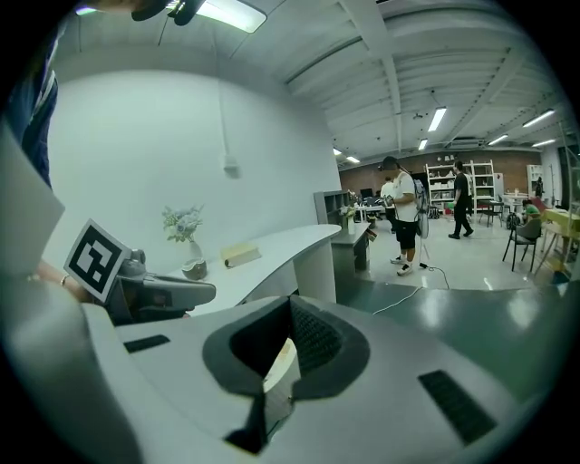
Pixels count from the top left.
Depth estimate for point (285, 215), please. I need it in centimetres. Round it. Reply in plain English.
The distance between the lens and point (285, 215) is 128 centimeters.
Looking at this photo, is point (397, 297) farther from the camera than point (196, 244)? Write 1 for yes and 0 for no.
1
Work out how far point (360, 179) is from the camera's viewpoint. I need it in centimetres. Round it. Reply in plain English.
Looking through the camera, point (360, 179) is about 443 centimeters away.
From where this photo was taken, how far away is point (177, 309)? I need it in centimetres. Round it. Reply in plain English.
The range from the camera to point (177, 309) is 13 centimeters.
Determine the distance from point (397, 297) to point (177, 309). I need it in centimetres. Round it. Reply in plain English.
Taking depth into account, point (397, 297) and point (177, 309) are 148 centimeters apart.
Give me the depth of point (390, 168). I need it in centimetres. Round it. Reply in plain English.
Looking through the camera, point (390, 168) is about 147 centimeters away.
